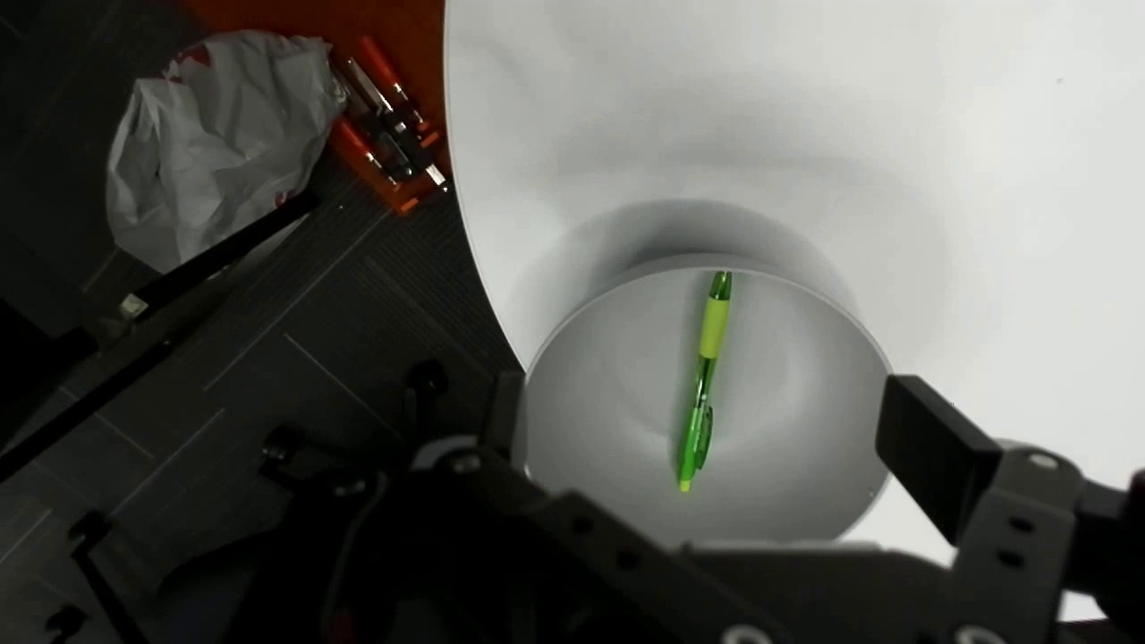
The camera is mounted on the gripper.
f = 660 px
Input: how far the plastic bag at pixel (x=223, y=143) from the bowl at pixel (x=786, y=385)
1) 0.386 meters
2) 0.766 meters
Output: 2
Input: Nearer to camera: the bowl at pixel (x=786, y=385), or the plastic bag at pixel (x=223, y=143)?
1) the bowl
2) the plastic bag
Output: 1
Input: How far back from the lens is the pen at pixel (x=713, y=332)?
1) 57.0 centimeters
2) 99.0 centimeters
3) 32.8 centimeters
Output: 3
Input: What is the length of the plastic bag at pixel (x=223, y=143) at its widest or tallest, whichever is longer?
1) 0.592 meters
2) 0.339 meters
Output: 2
